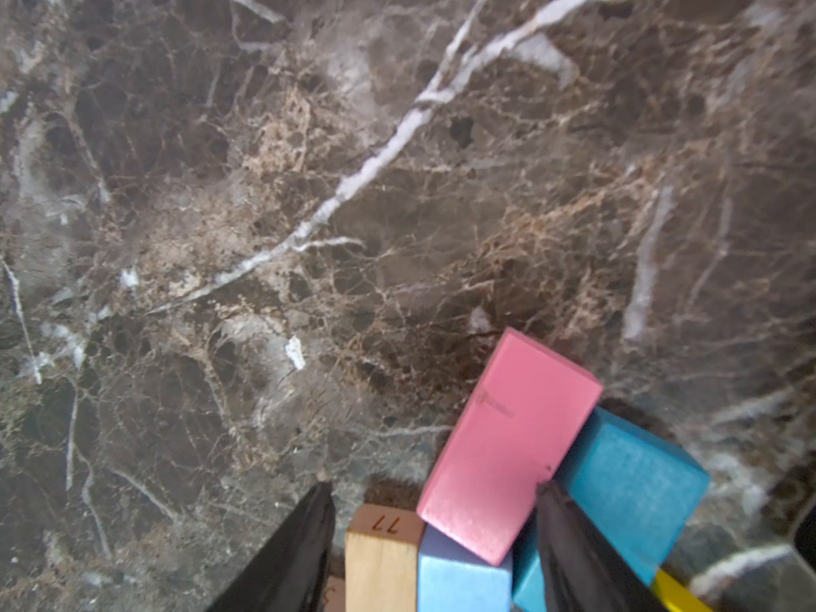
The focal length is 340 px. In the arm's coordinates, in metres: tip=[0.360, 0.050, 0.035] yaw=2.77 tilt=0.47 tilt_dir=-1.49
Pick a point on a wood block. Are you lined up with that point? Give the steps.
Wood block: pixel (382, 562)
Spot straight below the gripper: (442, 483)
Gap right in the picture: about -0.021 m
Gap up in the picture: about -0.029 m
Picture right, in the arm's axes = (cos(yaw), sin(yaw)) = (cos(2.77), sin(2.77)) = (-0.932, 0.363)
Picture up, in the arm's axes = (-sin(yaw), cos(yaw)) = (-0.363, -0.932)
Move = gap right * picture right + gap up * picture up = -0.021 * (-0.932, 0.363) + (-0.029) * (-0.363, -0.932) = (0.030, 0.019) m
New position = tip + move = (0.360, 0.050) + (0.030, 0.019) = (0.390, 0.069) m
Length of the move = sqrt(0.030^2 + 0.019^2) = 0.036 m
Lined up (within 0.02 m)? 0.036 >= 0.02, so no
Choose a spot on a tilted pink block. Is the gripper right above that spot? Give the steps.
Tilted pink block: pixel (509, 444)
Spot straight below the gripper: (442, 483)
Gap right in the picture: about 0.020 m
Gap up in the picture: about 0.013 m
Picture right, in the arm's axes = (cos(yaw), sin(yaw)) = (cos(2.77), sin(2.77)) = (-0.932, 0.363)
Picture up, in the arm's axes = (-sin(yaw), cos(yaw)) = (-0.363, -0.932)
Move = gap right * picture right + gap up * picture up = 0.020 * (-0.932, 0.363) + 0.013 * (-0.363, -0.932) = (-0.023, -0.005) m
New position = tip + move = (0.360, 0.050) + (-0.023, -0.005) = (0.337, 0.045) m
Length of the move = sqrt((-0.023)^2 + (-0.005)^2) = 0.024 m
Lined up (within 0.02 m)? 0.024 >= 0.02, so no
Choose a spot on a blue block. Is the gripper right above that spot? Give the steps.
Blue block: pixel (461, 577)
Spot straight below the gripper: (442, 483)
Gap right in the picture: about 0.005 m
Gap up in the picture: about -0.030 m
Picture right, in the arm's axes = (cos(yaw), sin(yaw)) = (cos(2.77), sin(2.77)) = (-0.932, 0.363)
Picture up, in the arm's axes = (-sin(yaw), cos(yaw)) = (-0.363, -0.932)
Move = gap right * picture right + gap up * picture up = 0.005 * (-0.932, 0.363) + (-0.030) * (-0.363, -0.932) = (0.006, 0.030) m
New position = tip + move = (0.360, 0.050) + (0.006, 0.030) = (0.366, 0.080) m
Length of the move = sqrt(0.006^2 + 0.030^2) = 0.031 m
Lined up (within 0.02 m)? 0.031 >= 0.02, so no
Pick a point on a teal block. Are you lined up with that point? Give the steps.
Teal block: pixel (632, 483)
Spot straight below the gripper: (442, 483)
Gap right in the picture: about 0.052 m
Gap up in the picture: about 0.006 m
Picture right, in the arm's axes = (cos(yaw), sin(yaw)) = (cos(2.77), sin(2.77)) = (-0.932, 0.363)
Picture up, in the arm's axes = (-sin(yaw), cos(yaw)) = (-0.363, -0.932)
Move = gap right * picture right + gap up * picture up = 0.052 * (-0.932, 0.363) + 0.006 * (-0.363, -0.932) = (-0.051, 0.013) m
New position = tip + move = (0.360, 0.050) + (-0.051, 0.013) = (0.309, 0.063) m
Length of the move = sqrt((-0.051)^2 + 0.013^2) = 0.053 m
Lined up (within 0.02 m)? 0.053 >= 0.02, so no
